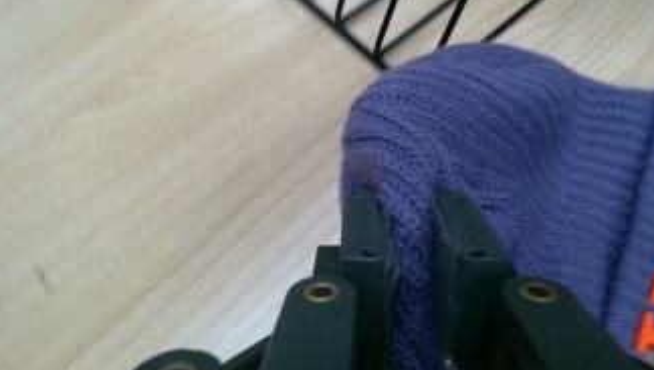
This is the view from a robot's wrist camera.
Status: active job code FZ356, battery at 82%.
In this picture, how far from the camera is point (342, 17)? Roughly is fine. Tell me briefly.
The image puts point (342, 17) at a depth of 245 millimeters.
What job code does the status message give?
The job code is FZ356.
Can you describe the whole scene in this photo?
A dark gripper is pinching a purple-blue ribbed knit item above a light wood-grain surface. Part of a black wire object shows at the top, and a bit of something bright orange is visible at the right edge.
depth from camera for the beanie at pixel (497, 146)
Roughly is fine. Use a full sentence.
From the viewpoint of this photo, the beanie at pixel (497, 146) is 129 millimeters away.
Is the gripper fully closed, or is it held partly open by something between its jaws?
It is held partly open, closed around some fabric between its jaws.
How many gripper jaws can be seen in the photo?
Two gripper jaws can be seen.
